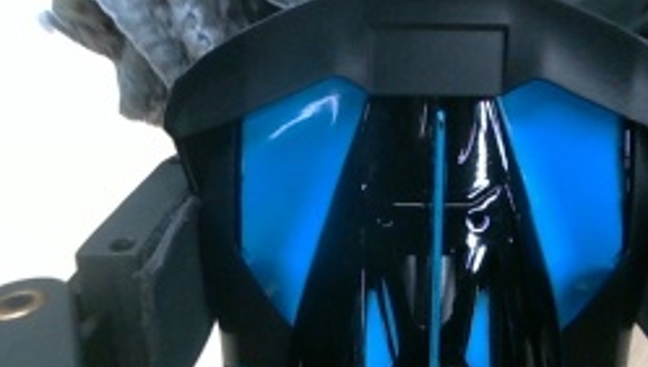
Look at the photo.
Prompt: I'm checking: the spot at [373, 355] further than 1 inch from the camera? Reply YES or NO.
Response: YES.

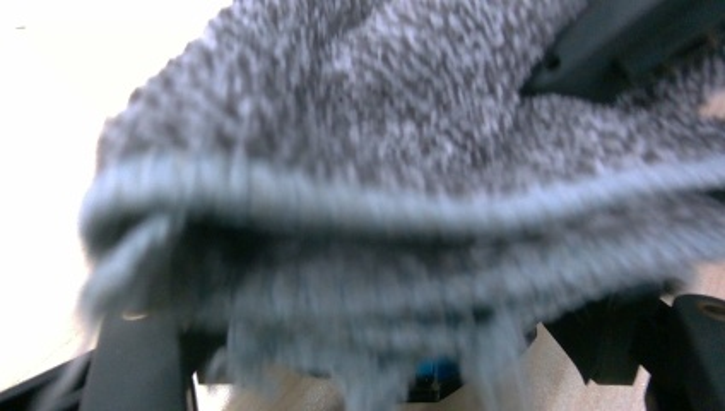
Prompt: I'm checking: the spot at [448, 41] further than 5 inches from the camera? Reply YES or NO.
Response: NO.

